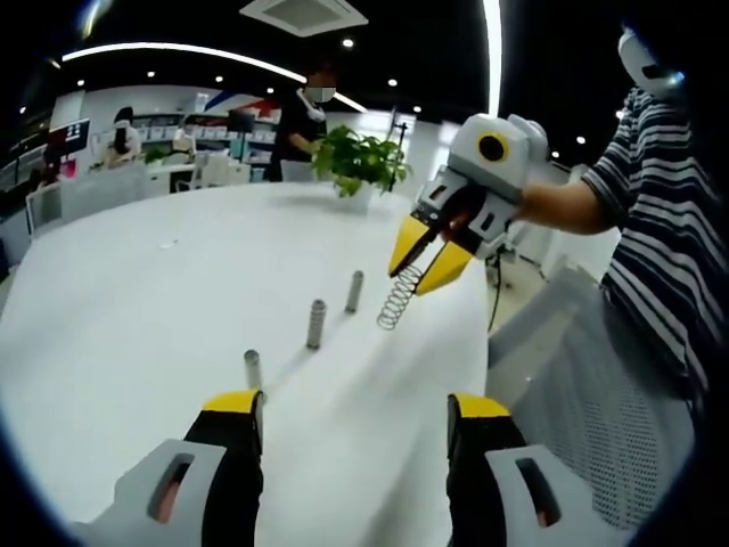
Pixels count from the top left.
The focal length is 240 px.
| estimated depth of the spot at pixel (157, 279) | 0.269 m |
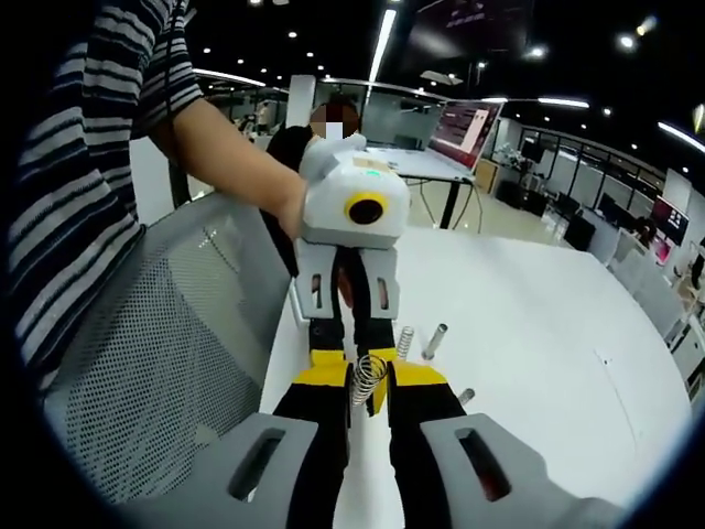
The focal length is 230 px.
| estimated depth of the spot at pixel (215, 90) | 3.935 m |
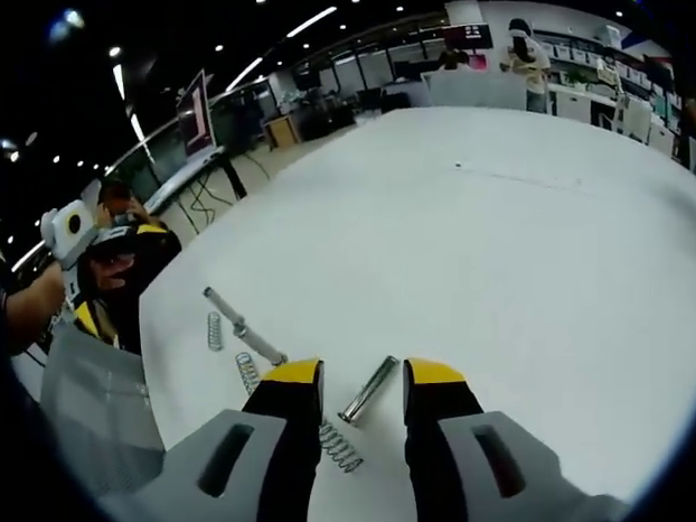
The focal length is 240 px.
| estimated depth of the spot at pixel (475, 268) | 0.202 m |
